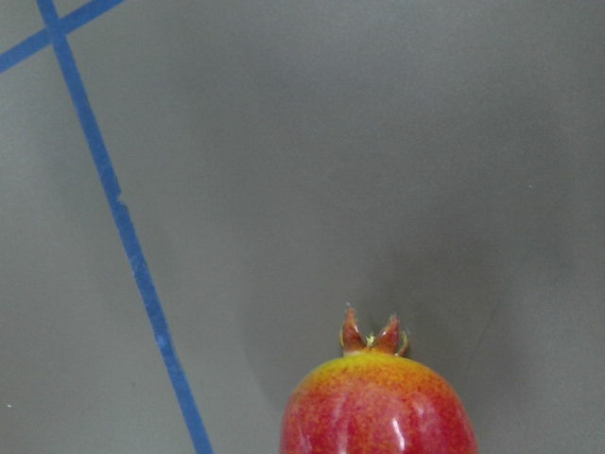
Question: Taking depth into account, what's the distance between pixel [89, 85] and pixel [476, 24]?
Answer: 0.206 m.

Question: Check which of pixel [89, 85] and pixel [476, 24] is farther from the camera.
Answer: Pixel [89, 85].

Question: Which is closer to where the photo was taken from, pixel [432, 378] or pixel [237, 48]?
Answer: Pixel [432, 378].

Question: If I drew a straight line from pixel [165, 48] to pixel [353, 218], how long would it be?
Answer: 0.135 m.

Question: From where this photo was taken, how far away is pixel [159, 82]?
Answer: 0.236 m.

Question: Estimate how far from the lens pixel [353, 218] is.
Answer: 0.218 m.

